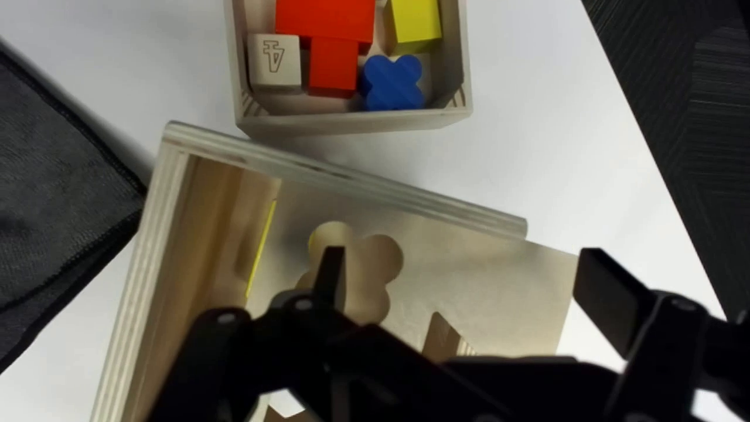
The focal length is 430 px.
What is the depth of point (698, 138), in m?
1.17
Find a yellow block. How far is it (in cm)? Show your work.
Pixel: (410, 34)
Edge pixels: (385, 28), (440, 25)
Size in pixels = sqrt((440 - 385)^2 + (28 - 25)^2) = 55 px
Real size ≈ 3.5 cm
Depth = focal length * real size / size in pixels = 430 * 3.5 / 55 = 27.4 cm
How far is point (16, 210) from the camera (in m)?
0.26
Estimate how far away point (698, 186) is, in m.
1.18
